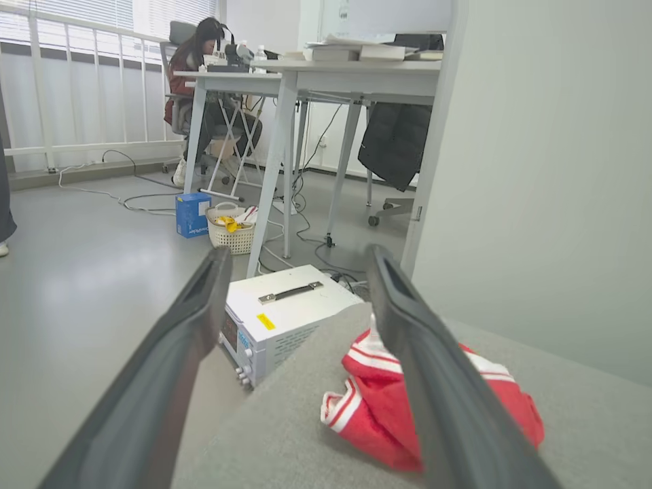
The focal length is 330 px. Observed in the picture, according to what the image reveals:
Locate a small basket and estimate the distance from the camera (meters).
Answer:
(231,231), 1.228 meters

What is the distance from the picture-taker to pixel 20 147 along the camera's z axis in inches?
69.25

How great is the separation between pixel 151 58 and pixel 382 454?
2.87 meters

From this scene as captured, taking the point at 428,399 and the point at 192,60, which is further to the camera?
the point at 192,60

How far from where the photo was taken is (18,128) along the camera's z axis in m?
1.72

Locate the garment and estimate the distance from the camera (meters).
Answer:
[365,401], 0.284 meters

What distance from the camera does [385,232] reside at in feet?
5.99

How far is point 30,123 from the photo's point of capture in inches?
69.40

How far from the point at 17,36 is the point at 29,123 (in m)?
0.49

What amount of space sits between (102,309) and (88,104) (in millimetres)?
1848

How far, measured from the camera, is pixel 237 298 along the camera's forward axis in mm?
777

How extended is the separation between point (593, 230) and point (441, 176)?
0.25 metres

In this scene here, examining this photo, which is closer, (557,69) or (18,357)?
(557,69)

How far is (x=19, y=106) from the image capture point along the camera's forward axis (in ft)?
5.55

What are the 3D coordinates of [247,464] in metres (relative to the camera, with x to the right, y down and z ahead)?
(-0.063, 0.178, 0.262)

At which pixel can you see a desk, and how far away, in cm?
(326, 75), 86.6 cm

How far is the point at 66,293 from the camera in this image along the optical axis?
96.7 cm

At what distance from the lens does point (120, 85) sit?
2.15m

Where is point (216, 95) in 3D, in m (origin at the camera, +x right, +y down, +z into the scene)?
(-0.693, -0.950, 1.997)

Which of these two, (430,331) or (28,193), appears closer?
(430,331)
